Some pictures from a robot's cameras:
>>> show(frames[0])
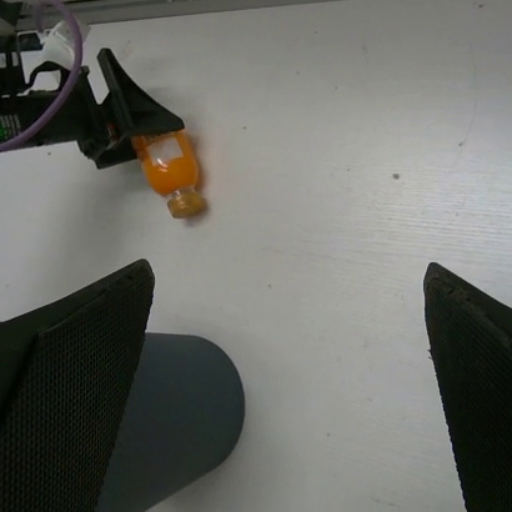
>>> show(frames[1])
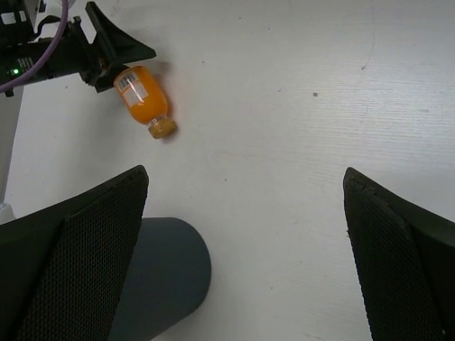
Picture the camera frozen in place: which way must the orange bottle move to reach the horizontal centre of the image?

Right.

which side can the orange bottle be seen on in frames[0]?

Left.

